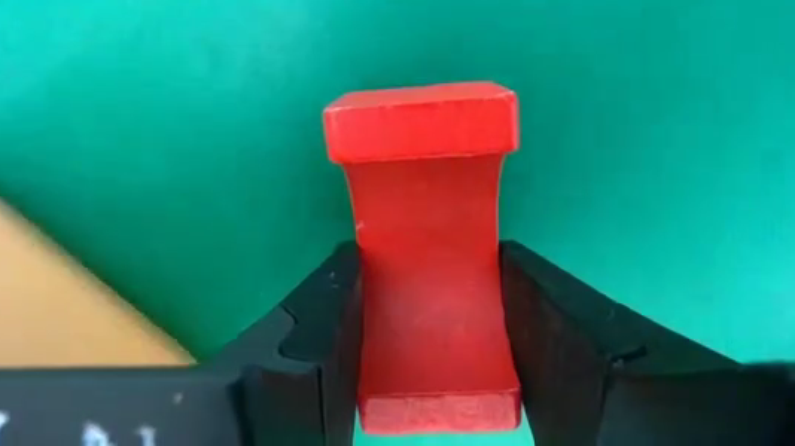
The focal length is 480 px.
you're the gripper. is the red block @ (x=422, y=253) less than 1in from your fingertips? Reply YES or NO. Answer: YES
